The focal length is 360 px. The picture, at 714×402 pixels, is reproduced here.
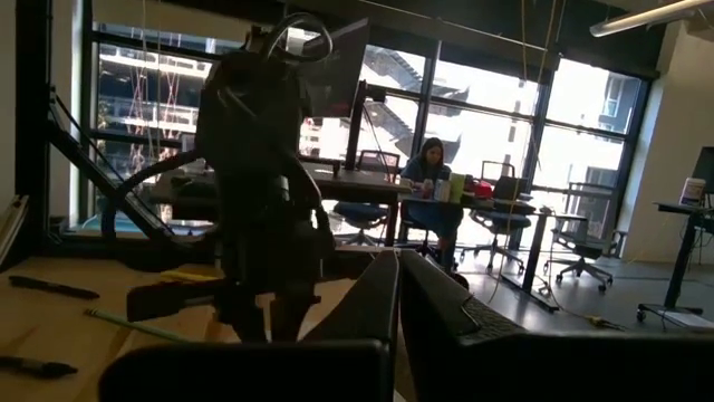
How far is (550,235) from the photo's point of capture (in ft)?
11.83

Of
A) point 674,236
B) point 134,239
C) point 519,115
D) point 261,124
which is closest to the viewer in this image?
point 261,124

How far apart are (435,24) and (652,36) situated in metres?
2.63

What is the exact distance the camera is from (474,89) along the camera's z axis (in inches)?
151.07

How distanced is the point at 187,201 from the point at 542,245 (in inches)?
135.80

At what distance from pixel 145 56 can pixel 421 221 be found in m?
2.70

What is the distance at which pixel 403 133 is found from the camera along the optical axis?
3726 millimetres

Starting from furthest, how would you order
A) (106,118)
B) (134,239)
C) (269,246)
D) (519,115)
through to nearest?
(519,115) > (106,118) > (134,239) > (269,246)

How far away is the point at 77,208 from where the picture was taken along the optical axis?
2872mm

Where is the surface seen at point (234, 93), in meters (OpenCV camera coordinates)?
(-0.075, -0.064, 0.210)

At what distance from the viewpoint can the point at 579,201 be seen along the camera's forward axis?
14.318 feet

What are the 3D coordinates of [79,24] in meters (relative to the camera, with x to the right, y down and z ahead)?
(-2.222, -1.391, 2.796)

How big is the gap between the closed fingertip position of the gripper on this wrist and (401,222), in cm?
328.5

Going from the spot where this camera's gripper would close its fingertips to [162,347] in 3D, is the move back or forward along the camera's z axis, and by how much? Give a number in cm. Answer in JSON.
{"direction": "back", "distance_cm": 7.4}

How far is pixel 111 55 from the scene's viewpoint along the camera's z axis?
2933 mm

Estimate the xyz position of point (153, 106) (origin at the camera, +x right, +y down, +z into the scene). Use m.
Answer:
(-1.809, -0.820, 3.082)

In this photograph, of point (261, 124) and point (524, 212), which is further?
point (524, 212)

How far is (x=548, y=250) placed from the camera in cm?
361.0

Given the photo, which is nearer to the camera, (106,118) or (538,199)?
(106,118)

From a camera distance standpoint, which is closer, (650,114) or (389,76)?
(389,76)

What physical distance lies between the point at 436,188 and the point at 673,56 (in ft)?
11.78

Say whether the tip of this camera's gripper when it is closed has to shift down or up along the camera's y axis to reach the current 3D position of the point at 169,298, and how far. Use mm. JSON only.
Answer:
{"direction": "down", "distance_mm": 43}

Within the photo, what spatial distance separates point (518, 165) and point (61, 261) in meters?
4.21

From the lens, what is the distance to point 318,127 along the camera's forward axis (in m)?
3.31

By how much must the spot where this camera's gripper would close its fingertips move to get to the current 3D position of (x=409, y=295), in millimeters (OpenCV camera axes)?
(0, 3, -25)

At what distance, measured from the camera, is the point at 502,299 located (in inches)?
122.53

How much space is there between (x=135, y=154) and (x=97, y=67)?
741 mm
